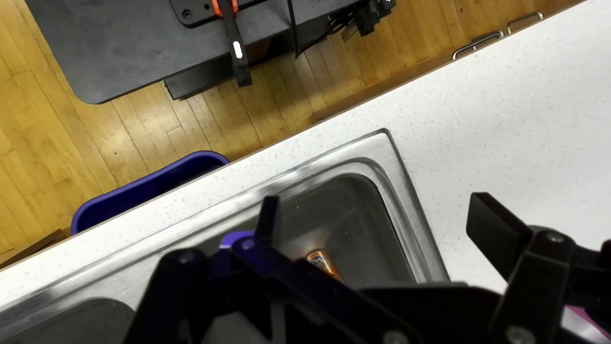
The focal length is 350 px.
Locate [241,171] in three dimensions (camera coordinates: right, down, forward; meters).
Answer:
(-0.091, 0.005, 0.475)

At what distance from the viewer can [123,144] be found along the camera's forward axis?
49.27 inches

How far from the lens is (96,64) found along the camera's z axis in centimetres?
41.6

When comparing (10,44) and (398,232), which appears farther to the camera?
(10,44)

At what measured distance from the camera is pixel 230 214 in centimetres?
47.8

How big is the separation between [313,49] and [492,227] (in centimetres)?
128.8

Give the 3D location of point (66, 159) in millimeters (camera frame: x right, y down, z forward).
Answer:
(-850, -31, 1223)

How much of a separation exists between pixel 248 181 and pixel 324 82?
955 mm

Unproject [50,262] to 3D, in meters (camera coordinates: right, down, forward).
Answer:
(-0.331, 0.121, 0.447)

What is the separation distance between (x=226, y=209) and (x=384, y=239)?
28.4 centimetres

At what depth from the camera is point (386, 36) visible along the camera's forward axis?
54.06 inches

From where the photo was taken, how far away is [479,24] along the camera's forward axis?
1.430 metres

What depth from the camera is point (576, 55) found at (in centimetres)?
54.1

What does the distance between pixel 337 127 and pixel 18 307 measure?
0.475 metres

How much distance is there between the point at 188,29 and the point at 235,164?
0.586ft

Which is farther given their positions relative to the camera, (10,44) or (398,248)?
(10,44)

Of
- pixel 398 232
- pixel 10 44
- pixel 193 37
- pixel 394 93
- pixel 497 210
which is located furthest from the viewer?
pixel 10 44

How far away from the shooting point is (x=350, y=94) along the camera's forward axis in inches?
54.30

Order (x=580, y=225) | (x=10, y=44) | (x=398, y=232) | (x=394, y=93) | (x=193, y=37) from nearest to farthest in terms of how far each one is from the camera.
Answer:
(x=193, y=37) < (x=394, y=93) < (x=398, y=232) < (x=580, y=225) < (x=10, y=44)

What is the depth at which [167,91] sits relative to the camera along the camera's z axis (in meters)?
1.215

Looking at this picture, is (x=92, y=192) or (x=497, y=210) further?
(x=92, y=192)

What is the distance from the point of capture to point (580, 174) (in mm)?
574

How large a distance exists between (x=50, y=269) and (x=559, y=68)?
781 millimetres
